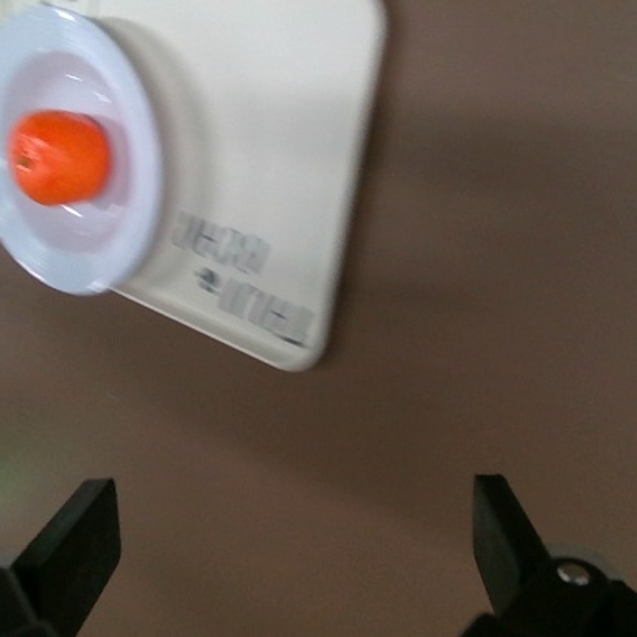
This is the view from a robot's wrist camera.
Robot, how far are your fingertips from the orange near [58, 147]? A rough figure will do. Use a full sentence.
From the end effector fingertips to the orange near [58, 147] it is 37 centimeters.

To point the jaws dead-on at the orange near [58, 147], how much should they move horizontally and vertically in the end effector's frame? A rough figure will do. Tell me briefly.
It's 19 centimeters to the left and 11 centimeters up.

